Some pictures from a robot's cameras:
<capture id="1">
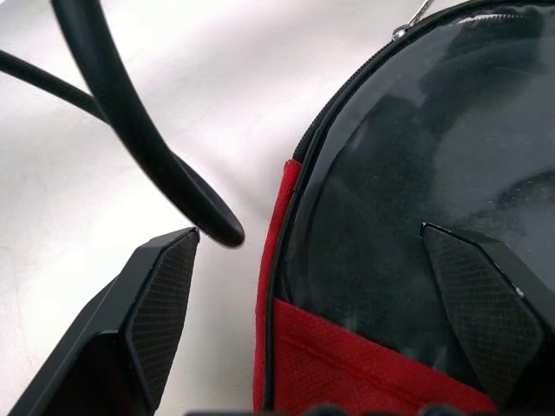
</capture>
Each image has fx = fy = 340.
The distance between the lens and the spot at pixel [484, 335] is 7.3 centimetres.
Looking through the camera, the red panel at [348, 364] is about 8.6 centimetres away.
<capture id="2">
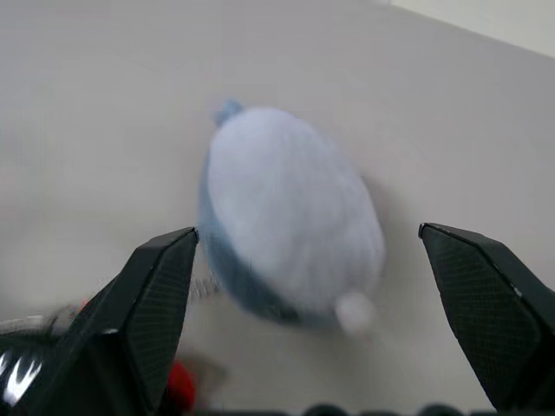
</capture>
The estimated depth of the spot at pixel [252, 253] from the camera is 10.6 centimetres.
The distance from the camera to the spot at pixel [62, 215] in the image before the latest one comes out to 15.7 centimetres.
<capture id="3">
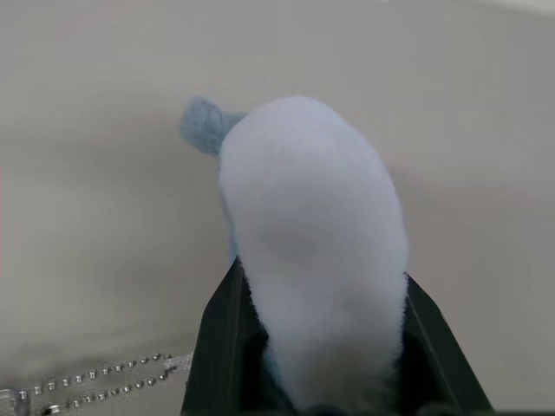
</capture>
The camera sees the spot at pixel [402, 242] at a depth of 6.8 centimetres.
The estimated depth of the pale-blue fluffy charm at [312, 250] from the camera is 6.0 centimetres.
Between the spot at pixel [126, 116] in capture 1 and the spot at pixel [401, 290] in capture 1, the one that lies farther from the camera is the spot at pixel [401, 290] in capture 1.
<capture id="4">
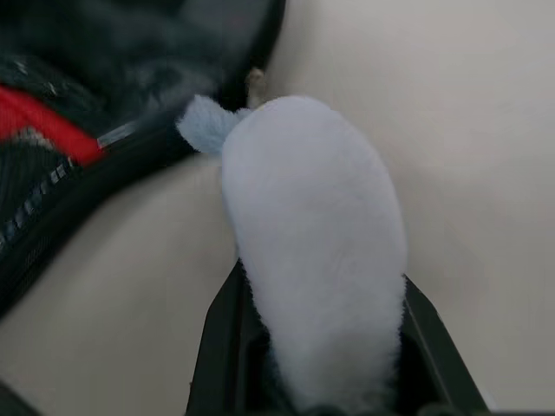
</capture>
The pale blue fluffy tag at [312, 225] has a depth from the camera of 6.1 centimetres.
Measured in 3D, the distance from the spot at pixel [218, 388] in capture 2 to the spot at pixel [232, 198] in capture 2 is 6.4 centimetres.
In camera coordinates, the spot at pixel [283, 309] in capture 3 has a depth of 6.0 centimetres.
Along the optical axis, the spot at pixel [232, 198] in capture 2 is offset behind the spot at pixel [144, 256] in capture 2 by 3.5 centimetres.
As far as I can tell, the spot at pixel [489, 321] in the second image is 7.2 centimetres from the camera.
